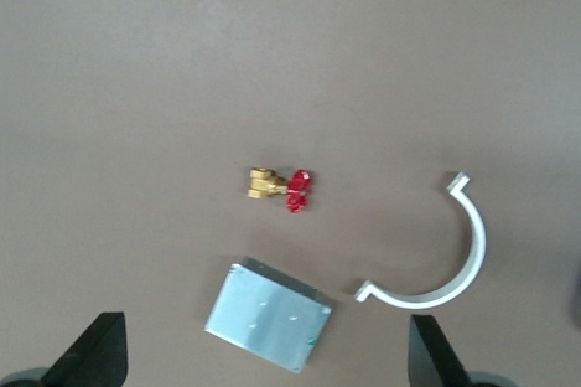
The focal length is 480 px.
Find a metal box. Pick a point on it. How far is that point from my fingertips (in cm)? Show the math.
Where the fingertips would meet: pixel (267, 340), depth ~ 16.4 cm
Metal box: pixel (268, 316), depth ~ 58.9 cm
Forward = object depth - fingertip depth = 58.9 - 16.4 = 42.5 cm
Right of the fingertips ~ -2.6 cm
Down from the fingertips ~ 13.1 cm
Straight-line distance = sqrt(forward**2 + right**2 + down**2) = sqrt(42.5**2 + (-2.6)**2 + 13.1**2) = 44.5 cm
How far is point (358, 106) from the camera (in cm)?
57.8
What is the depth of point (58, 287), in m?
0.654
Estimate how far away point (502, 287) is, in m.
0.590
